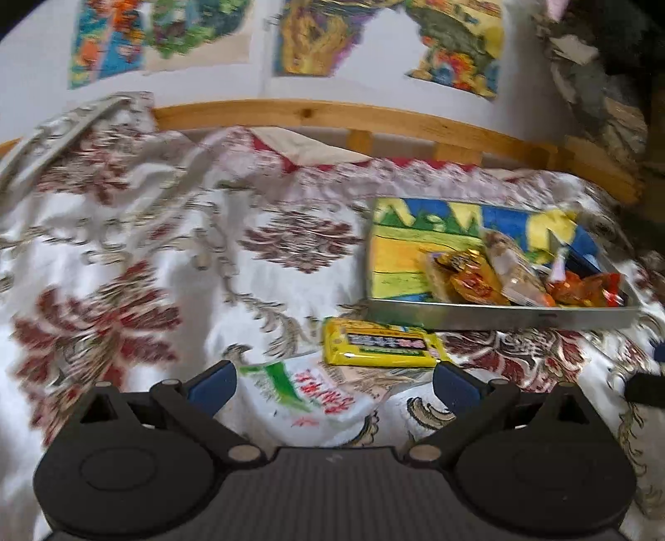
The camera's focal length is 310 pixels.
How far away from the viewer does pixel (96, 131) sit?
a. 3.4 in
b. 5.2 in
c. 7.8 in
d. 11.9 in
d. 11.9 in
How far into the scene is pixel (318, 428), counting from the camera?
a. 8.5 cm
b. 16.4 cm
b. 16.4 cm
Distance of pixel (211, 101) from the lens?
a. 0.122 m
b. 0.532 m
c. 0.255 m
b. 0.532 m
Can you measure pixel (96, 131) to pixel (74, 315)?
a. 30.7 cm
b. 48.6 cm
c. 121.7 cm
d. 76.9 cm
a. 30.7 cm
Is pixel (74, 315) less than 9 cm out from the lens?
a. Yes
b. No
b. No
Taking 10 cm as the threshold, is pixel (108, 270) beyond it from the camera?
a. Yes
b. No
a. Yes
